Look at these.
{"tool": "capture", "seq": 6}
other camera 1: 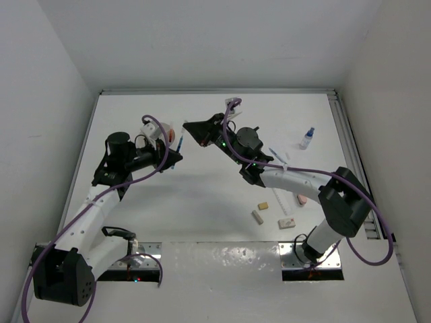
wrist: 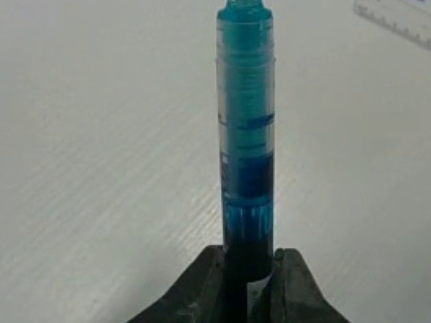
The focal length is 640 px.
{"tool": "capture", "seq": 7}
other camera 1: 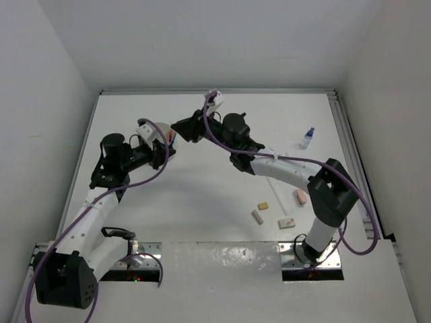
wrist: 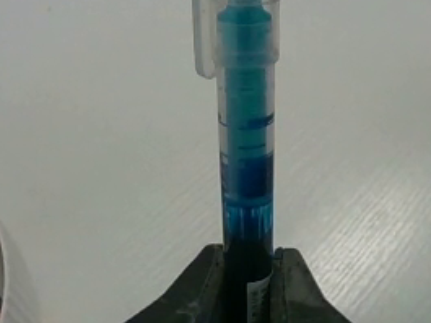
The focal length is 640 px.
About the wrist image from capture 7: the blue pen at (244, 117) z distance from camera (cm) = 10.7
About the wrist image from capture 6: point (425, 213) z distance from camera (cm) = 41.2
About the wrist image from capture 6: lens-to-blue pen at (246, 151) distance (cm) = 10.9
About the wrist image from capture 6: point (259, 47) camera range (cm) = 10.1
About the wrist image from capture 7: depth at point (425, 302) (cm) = 35.9
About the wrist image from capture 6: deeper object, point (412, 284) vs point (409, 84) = point (409, 84)
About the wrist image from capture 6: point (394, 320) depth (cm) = 37.4
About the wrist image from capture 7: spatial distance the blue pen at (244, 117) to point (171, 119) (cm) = 31.0
